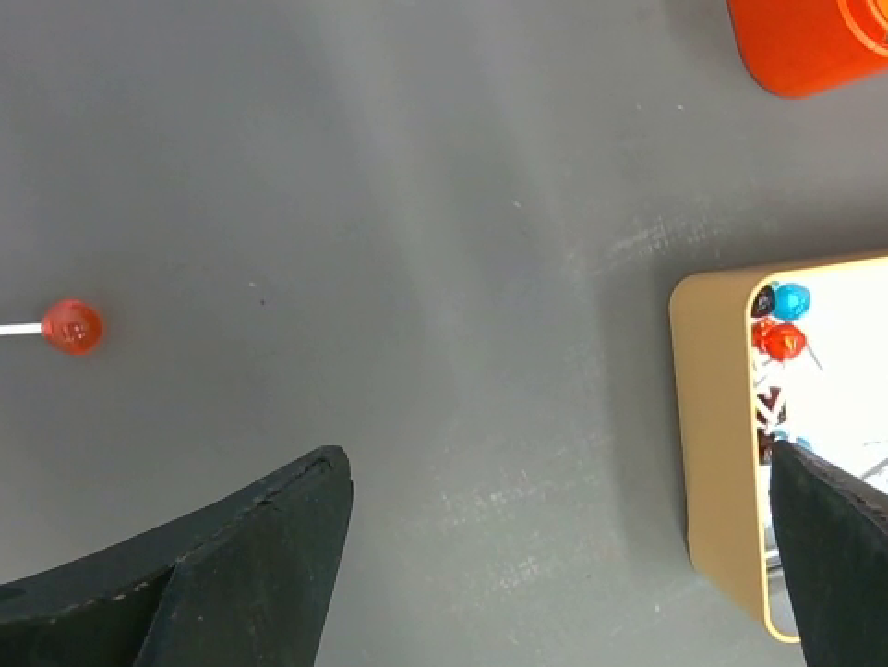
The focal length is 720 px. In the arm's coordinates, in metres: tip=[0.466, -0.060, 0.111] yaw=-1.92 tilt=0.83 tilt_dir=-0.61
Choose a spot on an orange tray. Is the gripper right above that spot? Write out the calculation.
Orange tray: at (811, 36)
Going straight down, the gripper lands at: (484, 408)
Offset right in the image: about 0.093 m
Offset up in the image: about 0.113 m
Image right, in the arm's axes = (cos(yaw), sin(yaw)) = (cos(-1.92), sin(-1.92)) = (-0.342, -0.940)
Image up, in the arm's axes = (-sin(yaw), cos(yaw)) = (0.940, -0.342)
Move = offset right * image right + offset up * image up = 0.093 * (-0.342, -0.940) + 0.113 * (0.940, -0.342) = (0.074, -0.126) m
New position = tip + move = (0.466, -0.060) + (0.074, -0.126) = (0.540, -0.186) m
Distance to move = sqrt(0.074^2 + (-0.126)^2) = 0.146 m
Lined up (within 0.02 m)? 0.146 >= 0.02, so no
